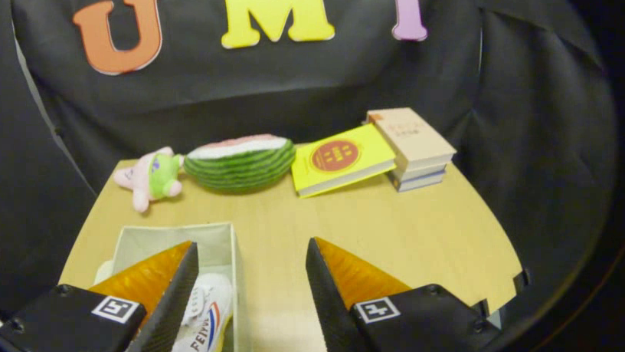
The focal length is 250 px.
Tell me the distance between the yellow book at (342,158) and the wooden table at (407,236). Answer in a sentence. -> A straight line from the yellow book at (342,158) to the wooden table at (407,236) would be 29.7 cm long.
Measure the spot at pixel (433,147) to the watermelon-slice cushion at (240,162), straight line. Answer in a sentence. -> Between the spot at pixel (433,147) and the watermelon-slice cushion at (240,162), the distance is 52.9 cm.
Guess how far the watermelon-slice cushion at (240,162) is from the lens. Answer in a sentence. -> The photo places the watermelon-slice cushion at (240,162) at a depth of 56.0 cm.
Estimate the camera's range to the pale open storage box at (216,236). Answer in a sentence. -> In this image, the depth of the pale open storage box at (216,236) is roughly 36.1 cm.
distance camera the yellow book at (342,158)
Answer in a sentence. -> The range from the camera to the yellow book at (342,158) is 67.1 cm.
